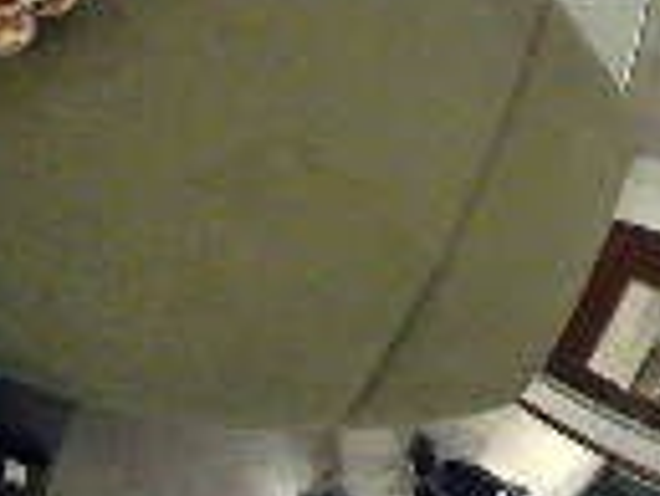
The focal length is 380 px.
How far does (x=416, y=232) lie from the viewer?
1.597 ft

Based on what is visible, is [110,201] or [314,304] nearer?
[110,201]

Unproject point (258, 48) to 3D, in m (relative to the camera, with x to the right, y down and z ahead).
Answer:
(-0.065, -0.165, 0.298)

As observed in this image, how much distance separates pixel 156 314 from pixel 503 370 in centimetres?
67.3

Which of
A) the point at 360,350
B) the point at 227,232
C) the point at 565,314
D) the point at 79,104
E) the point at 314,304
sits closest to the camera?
the point at 79,104

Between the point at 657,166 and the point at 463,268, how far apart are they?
76.01 inches

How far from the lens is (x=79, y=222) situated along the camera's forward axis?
11.99 inches

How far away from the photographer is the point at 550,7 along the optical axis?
45.1cm

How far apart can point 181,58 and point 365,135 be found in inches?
7.86

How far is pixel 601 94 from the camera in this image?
24.07 inches

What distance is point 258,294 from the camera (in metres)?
0.42

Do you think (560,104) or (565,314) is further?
(565,314)

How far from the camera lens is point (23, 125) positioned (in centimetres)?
24.8

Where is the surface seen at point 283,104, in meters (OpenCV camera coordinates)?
(-0.043, -0.125, 0.334)

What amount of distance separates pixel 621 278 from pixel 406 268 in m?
1.65

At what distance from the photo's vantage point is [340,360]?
0.52m

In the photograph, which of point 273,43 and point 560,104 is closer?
point 273,43

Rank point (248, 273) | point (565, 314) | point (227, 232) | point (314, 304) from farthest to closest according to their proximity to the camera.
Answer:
point (565, 314) > point (314, 304) > point (248, 273) > point (227, 232)

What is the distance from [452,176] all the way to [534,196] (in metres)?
0.21

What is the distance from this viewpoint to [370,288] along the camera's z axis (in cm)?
48.9

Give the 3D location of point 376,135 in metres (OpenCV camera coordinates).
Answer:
(0.048, -0.115, 0.395)

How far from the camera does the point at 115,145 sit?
287 millimetres

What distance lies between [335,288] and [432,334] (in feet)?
0.69
